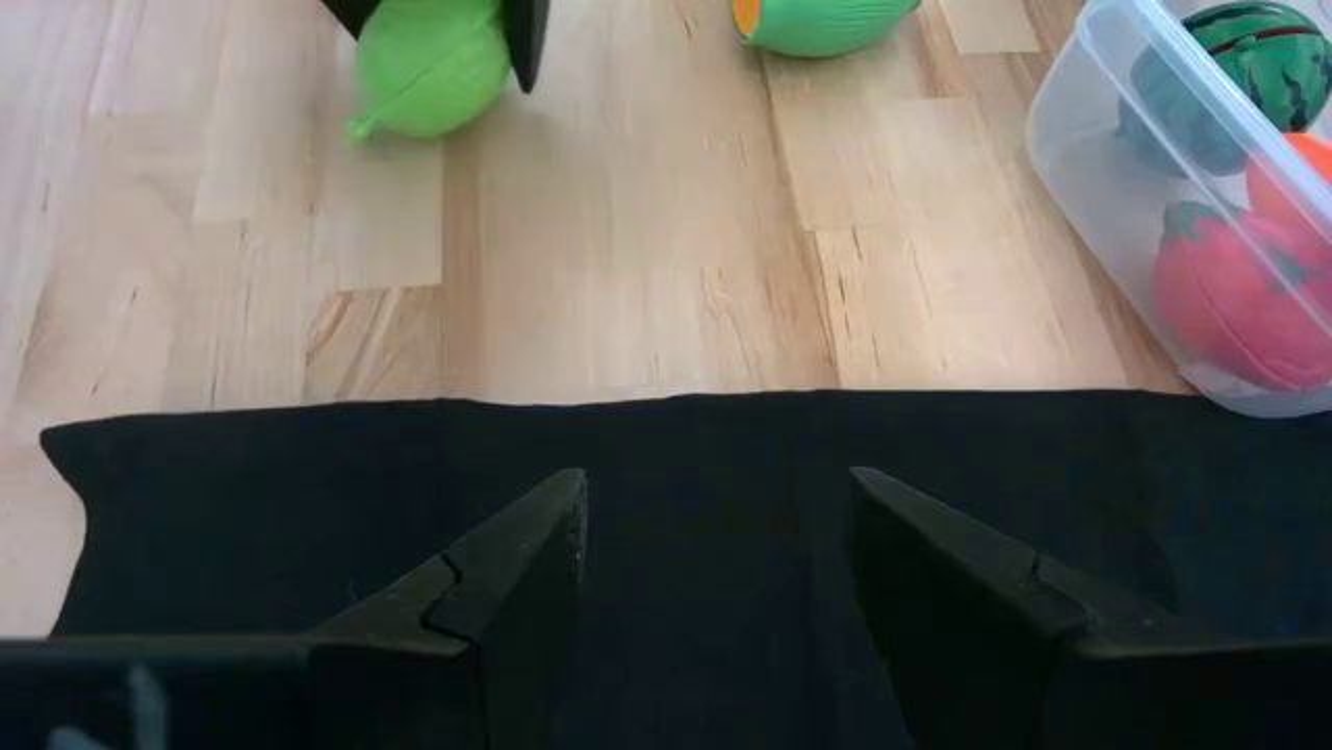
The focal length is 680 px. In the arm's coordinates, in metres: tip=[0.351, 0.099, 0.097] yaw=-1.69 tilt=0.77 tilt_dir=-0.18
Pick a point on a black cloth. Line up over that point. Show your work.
Black cloth: at (623, 519)
Going straight down, the gripper lands at: (681, 576)
Error right in the image ≈ -0.018 m
Error up in the image ≈ 0.016 m
Image right, in the arm's axes = (cos(yaw), sin(yaw)) = (cos(-1.69), sin(-1.69)) = (-0.119, -0.993)
Image up, in the arm's axes = (-sin(yaw), cos(yaw)) = (0.993, -0.119)
Move = error right × image right + error up × image up = -0.018 × (-0.119, -0.993) + 0.016 × (0.993, -0.119) = (0.018, 0.016) m
New position = tip + move = (0.351, 0.099) + (0.018, 0.016) = (0.369, 0.115) m
Length of the move = √(0.018² + 0.016²) = 0.024 m
Lined up before moving (within 0.02 m)? 0.024 ≥ 0.02, so no
